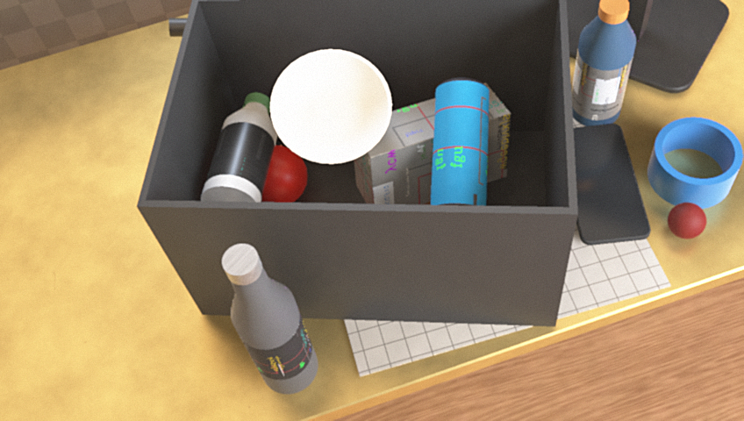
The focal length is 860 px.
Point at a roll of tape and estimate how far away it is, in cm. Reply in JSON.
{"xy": [702, 141], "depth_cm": 97.8}
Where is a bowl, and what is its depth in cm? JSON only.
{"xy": [331, 106], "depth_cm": 86.2}
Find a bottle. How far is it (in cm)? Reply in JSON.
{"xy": [269, 323], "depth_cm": 75.6}
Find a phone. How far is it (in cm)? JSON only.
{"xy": [607, 188], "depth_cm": 96.5}
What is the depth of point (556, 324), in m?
0.894
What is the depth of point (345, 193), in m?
1.002
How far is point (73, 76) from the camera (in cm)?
115.3
